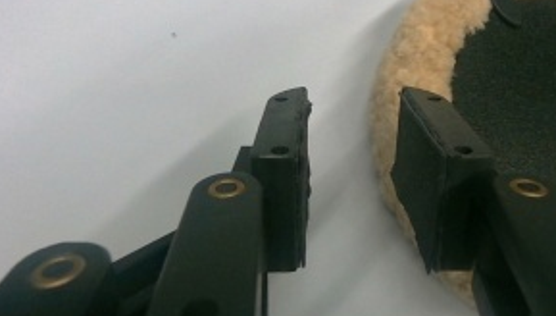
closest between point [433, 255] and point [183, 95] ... point [433, 255]
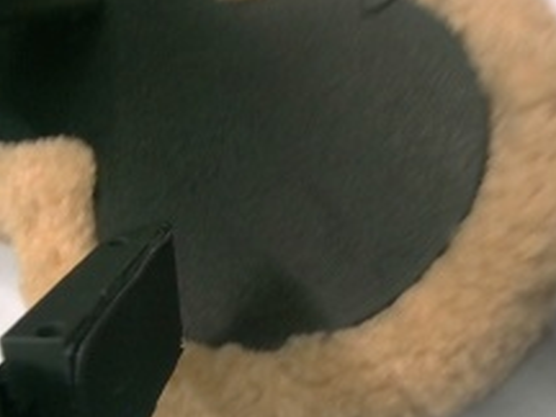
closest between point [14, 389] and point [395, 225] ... point [14, 389]
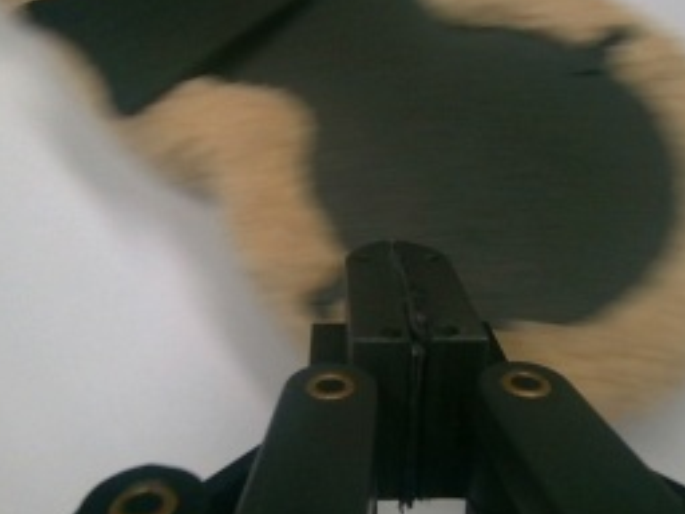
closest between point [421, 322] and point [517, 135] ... point [421, 322]
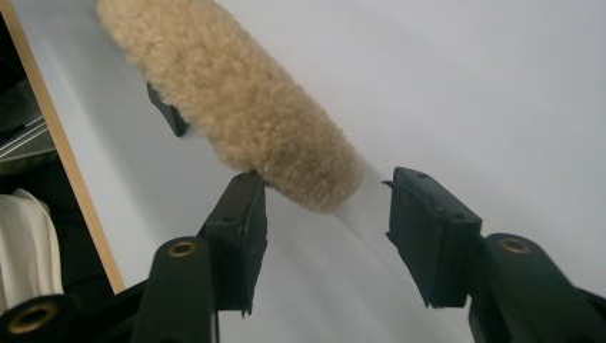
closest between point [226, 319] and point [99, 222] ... point [226, 319]
